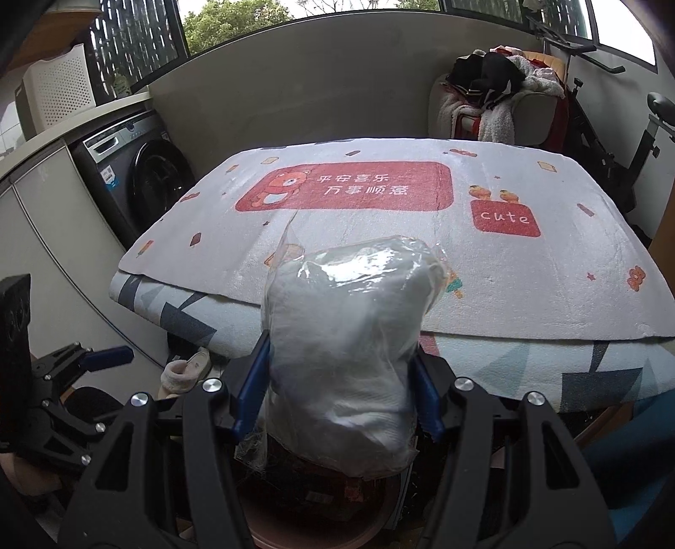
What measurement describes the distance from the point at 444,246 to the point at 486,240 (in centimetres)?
5.4

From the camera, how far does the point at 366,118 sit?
3.773 ft

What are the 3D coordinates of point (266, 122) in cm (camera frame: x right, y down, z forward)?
(-34.9, -72.4, 109.2)

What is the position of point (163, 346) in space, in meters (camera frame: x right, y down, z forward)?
(-0.662, 0.289, 0.798)

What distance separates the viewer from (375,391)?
8.1 cm

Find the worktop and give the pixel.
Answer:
(591,376)

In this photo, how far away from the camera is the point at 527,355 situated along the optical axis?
0.163 m

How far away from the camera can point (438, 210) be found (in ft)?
1.049

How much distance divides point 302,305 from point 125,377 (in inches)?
33.78

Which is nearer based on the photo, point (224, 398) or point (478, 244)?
point (224, 398)

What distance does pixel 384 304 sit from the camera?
0.088 metres

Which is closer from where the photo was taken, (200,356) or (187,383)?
(187,383)

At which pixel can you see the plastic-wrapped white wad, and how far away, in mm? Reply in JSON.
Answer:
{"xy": [350, 338], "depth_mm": 84}

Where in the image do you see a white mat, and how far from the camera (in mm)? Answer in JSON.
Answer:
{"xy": [527, 270], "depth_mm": 218}

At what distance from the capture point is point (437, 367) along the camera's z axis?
0.082 meters

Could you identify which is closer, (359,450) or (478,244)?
(359,450)

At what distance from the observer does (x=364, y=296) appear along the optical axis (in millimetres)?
90

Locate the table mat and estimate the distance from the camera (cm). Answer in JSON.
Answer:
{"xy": [549, 270], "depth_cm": 21.0}

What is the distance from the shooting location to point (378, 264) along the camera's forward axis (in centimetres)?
9.9

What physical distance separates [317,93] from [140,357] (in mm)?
1327

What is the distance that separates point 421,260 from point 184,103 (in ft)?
4.545
